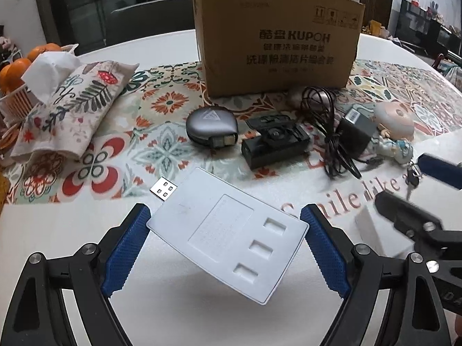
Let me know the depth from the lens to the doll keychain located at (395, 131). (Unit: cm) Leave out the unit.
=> 21
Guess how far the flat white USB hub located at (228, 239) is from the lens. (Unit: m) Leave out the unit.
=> 0.10
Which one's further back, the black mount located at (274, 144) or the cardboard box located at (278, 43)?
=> cardboard box
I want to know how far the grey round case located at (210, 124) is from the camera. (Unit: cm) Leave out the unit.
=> 21
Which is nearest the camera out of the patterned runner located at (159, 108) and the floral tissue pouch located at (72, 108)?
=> floral tissue pouch
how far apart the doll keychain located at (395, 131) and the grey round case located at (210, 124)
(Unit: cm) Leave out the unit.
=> 23
